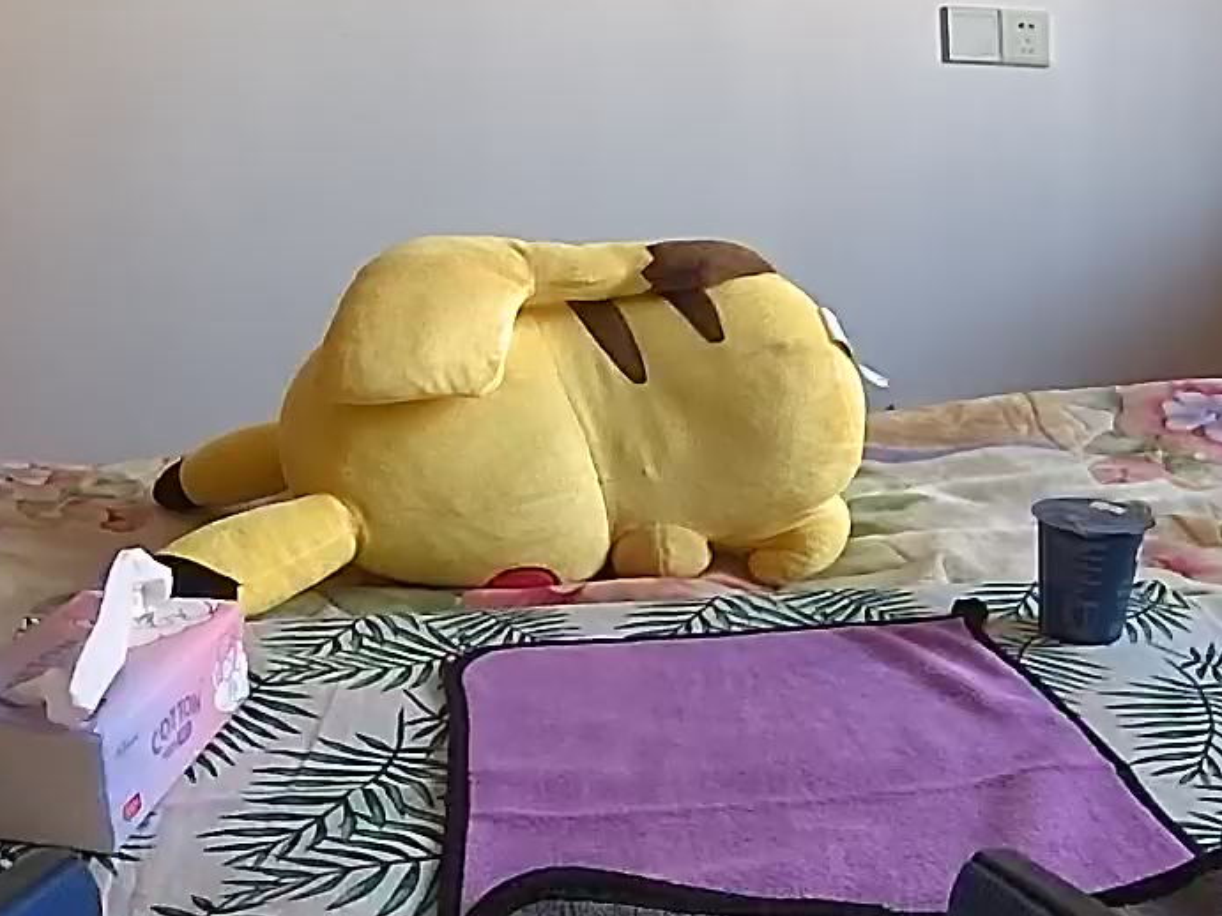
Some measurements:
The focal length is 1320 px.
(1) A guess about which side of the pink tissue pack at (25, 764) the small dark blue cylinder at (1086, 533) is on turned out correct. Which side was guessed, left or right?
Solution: right
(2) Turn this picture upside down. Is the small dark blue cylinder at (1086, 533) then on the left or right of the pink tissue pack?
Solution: left
